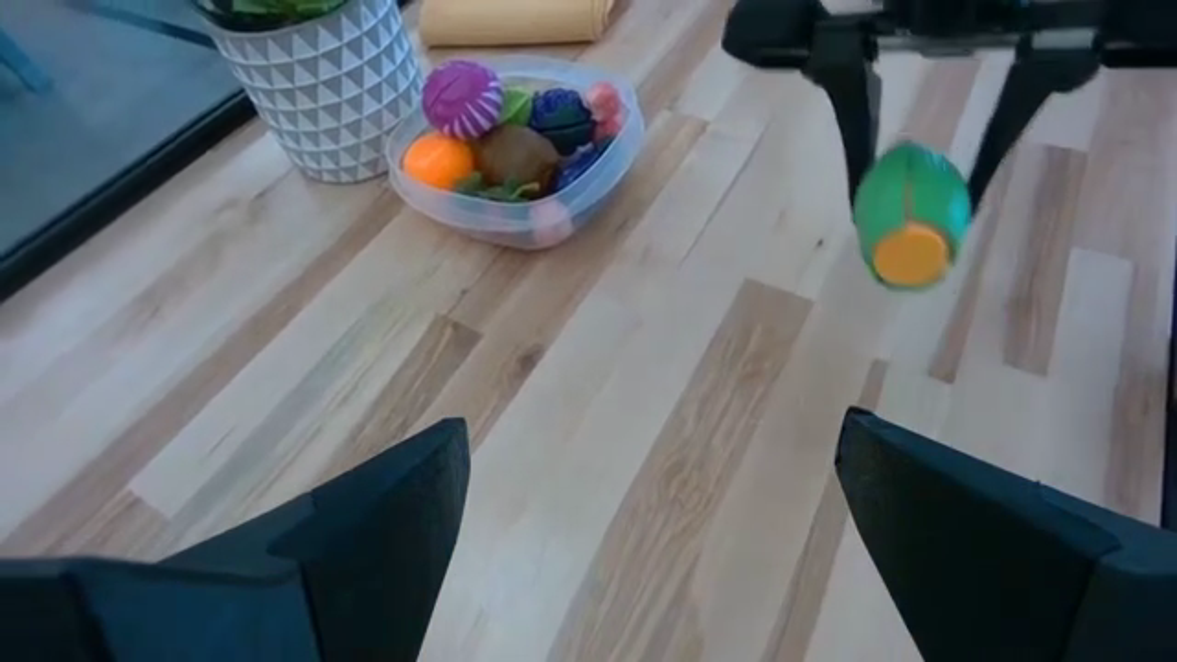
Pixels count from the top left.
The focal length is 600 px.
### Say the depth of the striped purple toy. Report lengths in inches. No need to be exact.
16 inches

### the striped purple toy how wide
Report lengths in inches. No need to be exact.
2 inches

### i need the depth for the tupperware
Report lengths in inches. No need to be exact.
15 inches

